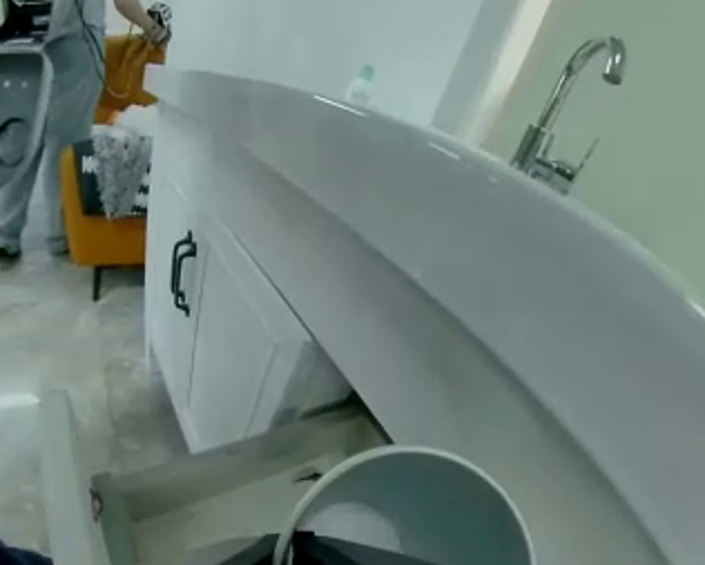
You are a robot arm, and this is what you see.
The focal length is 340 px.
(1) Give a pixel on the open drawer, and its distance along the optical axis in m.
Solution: column 213, row 470, 0.200 meters
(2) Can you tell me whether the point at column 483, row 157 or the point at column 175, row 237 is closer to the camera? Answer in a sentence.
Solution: It looks like the point at column 483, row 157 is nearer.
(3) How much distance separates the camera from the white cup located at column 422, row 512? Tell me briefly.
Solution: 0.111 meters or so.
